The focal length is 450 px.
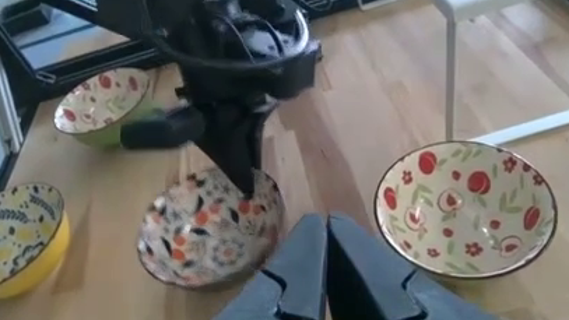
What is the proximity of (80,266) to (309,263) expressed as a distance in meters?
0.421

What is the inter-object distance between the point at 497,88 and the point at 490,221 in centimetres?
17.9

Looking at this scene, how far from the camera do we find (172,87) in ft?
2.040

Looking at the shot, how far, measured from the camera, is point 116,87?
58.3cm

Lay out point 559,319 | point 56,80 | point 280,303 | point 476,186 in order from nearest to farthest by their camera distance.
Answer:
point 280,303
point 559,319
point 476,186
point 56,80

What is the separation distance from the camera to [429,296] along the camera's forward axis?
66 millimetres

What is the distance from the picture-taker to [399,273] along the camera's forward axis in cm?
7.4

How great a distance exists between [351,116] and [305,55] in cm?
18.3

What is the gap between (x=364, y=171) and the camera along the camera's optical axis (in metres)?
0.436

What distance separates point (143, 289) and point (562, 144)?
395 mm

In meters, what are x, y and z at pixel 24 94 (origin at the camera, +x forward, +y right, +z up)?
(0.662, -0.383, 0.097)

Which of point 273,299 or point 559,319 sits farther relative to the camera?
point 559,319

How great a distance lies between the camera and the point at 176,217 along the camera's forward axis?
41.0 centimetres

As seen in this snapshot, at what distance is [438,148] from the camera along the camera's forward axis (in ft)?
1.193

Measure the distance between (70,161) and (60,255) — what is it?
0.560ft

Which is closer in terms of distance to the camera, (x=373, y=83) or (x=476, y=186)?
(x=476, y=186)

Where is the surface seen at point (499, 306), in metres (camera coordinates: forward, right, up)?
(0.320, 0.152, -0.104)

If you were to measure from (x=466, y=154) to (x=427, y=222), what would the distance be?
6.3 centimetres

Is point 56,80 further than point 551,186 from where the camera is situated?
Yes

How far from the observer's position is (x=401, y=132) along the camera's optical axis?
0.460 metres

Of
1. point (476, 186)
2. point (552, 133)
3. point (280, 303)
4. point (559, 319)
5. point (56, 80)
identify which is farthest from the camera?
point (56, 80)

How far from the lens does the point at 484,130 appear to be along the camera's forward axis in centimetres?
43.6

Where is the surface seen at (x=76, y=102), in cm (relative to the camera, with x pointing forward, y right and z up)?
(56.8, -26.2, 7.2)
